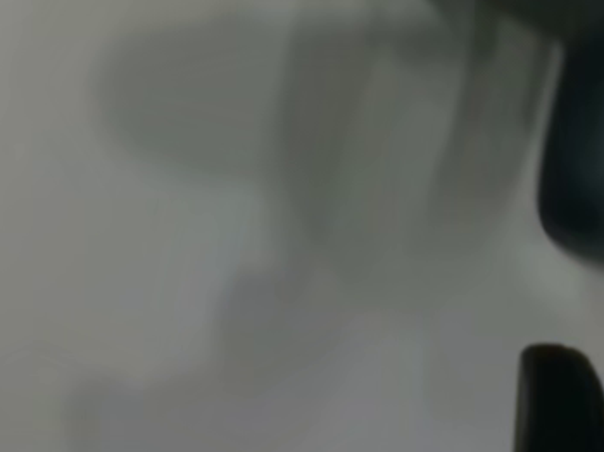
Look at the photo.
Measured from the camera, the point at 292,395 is 24 centimeters away.
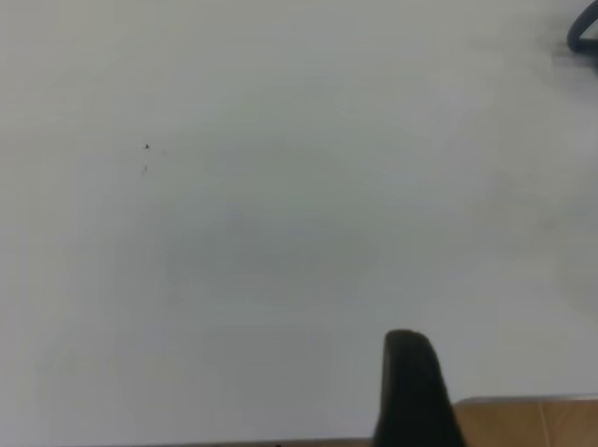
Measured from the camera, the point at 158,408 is 46 centimeters away.
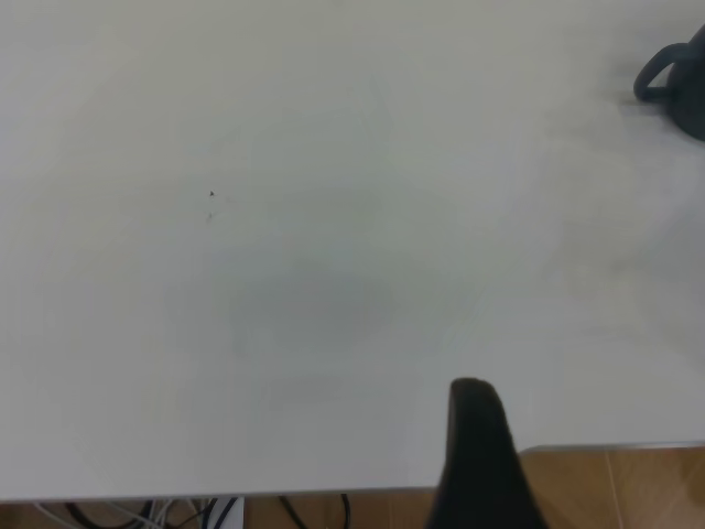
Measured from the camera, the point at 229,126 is 58 centimeters away.
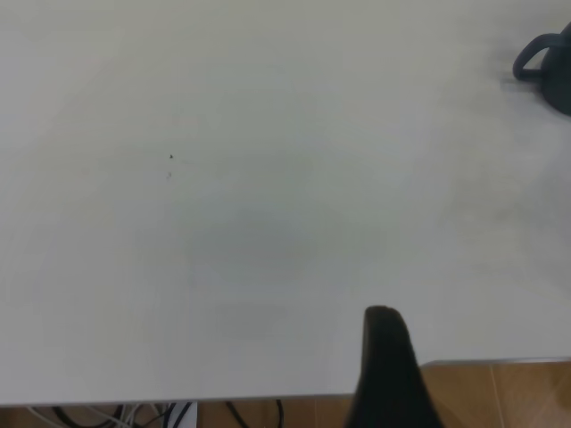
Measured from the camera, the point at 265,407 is 131 centimeters away.
